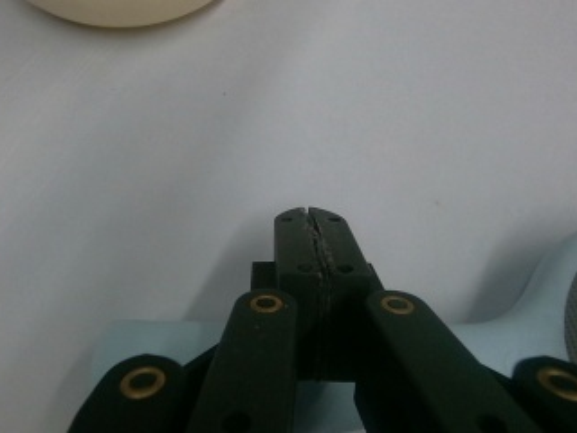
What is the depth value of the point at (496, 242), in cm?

12.7 cm

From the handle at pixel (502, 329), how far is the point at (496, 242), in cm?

4.4 cm

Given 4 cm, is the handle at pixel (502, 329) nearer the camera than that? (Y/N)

N

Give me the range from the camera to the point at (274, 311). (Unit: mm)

69 mm

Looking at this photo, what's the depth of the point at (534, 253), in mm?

127 mm

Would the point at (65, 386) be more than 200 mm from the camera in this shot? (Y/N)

N

